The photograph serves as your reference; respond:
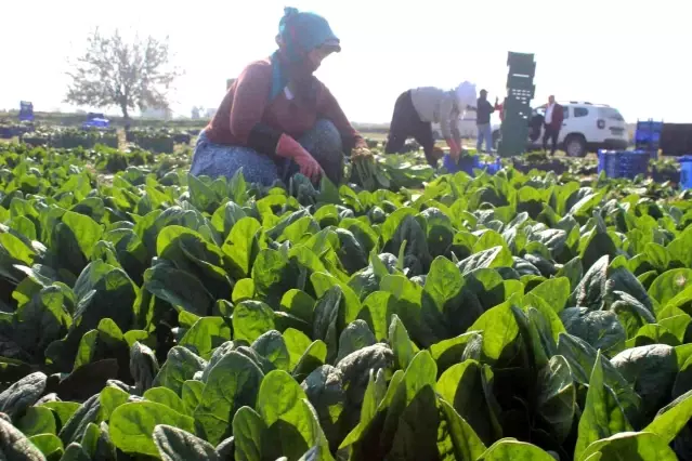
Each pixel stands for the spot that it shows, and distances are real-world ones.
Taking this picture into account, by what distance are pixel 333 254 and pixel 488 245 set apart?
51 cm

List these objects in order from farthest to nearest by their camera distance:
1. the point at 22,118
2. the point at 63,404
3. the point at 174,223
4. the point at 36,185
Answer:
the point at 22,118
the point at 36,185
the point at 174,223
the point at 63,404

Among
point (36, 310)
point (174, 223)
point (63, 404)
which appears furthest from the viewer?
point (174, 223)

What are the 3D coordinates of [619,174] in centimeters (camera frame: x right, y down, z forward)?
(560, -114, 1352)

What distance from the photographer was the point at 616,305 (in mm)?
1529

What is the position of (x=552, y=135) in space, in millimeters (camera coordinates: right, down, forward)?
(7406, -3393, 23703)

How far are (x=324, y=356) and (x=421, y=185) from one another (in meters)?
4.18

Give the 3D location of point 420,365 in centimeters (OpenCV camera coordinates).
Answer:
(12, 21, 103)

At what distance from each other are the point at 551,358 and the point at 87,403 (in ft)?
2.77

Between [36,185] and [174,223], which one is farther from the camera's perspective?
[36,185]

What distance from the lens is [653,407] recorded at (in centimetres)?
123

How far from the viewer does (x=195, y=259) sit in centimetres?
191

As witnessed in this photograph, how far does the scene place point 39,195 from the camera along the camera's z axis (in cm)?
345

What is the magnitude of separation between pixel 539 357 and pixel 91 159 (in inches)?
467

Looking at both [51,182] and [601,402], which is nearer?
[601,402]

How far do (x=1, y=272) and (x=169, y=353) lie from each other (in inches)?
41.7

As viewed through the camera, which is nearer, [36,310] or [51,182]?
[36,310]

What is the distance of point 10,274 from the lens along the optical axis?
6.87 feet

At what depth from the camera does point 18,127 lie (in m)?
33.7

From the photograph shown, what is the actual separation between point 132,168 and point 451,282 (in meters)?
4.05

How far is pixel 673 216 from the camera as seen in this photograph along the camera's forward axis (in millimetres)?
3303

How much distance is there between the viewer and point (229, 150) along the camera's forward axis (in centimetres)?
469

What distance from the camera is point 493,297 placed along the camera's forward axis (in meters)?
1.60
